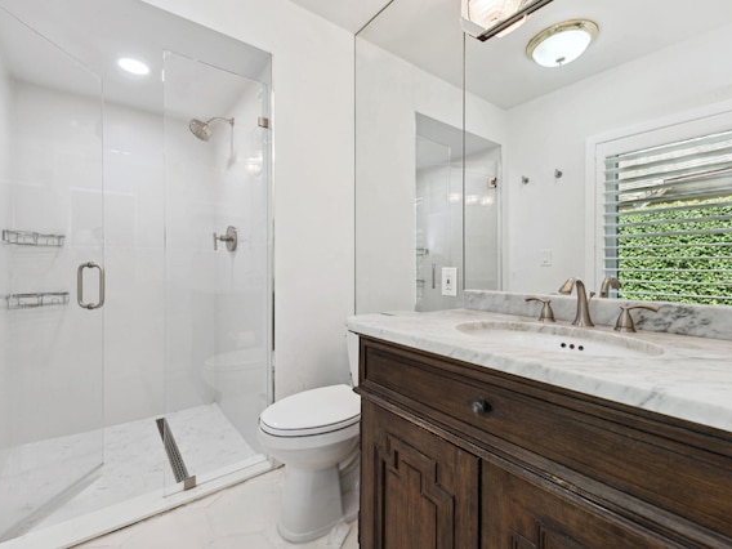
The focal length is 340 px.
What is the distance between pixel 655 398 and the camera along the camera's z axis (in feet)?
1.58

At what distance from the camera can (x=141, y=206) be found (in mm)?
2369

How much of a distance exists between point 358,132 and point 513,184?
1.03 metres

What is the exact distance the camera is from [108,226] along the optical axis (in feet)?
7.41

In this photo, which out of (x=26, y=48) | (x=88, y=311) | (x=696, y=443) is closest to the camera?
(x=696, y=443)

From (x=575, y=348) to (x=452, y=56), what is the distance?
1413mm

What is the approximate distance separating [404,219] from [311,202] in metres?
0.54

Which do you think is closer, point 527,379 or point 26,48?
point 527,379

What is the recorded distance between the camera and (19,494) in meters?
1.41

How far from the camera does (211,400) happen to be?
2.27 metres

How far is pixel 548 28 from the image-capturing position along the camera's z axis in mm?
1276

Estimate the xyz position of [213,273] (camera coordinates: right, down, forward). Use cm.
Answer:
(-98, 0, 218)

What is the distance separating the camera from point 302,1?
1800mm

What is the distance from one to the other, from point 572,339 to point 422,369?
49cm

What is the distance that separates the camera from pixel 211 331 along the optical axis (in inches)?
87.6

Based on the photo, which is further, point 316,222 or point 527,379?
point 316,222

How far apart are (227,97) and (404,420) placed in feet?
6.54

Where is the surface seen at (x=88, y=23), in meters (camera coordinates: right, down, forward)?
(-1.31, -1.18, 1.59)

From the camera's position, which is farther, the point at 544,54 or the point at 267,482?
the point at 267,482

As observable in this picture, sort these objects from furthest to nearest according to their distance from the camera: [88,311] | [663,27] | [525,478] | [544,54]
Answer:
[88,311], [544,54], [663,27], [525,478]

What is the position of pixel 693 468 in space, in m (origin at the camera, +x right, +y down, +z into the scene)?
(0.43, 0.25, 0.46)

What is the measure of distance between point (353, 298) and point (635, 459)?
1617mm

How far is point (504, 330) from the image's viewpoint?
1.15 meters
